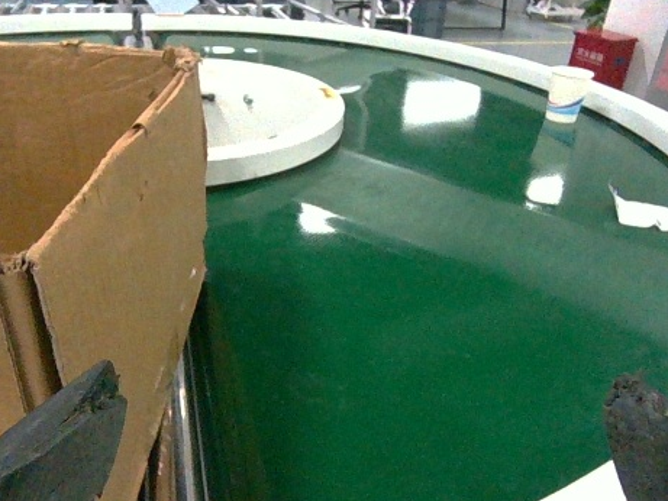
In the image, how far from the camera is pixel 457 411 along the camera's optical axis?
41.1 centimetres

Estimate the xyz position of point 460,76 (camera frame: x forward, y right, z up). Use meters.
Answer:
(1.302, 0.281, 0.391)

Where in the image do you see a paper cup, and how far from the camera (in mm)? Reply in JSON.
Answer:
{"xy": [568, 91], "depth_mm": 1018}

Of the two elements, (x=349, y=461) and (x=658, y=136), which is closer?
(x=349, y=461)

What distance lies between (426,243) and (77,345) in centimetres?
45.8

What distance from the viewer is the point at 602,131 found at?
1006mm

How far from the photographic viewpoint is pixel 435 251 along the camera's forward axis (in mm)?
606

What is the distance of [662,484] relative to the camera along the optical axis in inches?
3.48

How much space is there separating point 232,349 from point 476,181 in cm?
46.4

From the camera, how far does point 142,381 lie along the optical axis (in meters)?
0.31

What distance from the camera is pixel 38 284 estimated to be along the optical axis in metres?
0.17

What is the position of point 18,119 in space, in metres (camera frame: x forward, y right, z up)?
(0.446, -0.251, 0.104)

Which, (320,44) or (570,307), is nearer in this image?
(570,307)

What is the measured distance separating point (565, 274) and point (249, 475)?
0.40 metres

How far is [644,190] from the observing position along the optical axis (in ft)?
2.64

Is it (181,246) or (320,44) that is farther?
(320,44)

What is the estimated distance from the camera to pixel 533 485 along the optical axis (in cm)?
36.5

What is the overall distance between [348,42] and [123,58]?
121.5cm
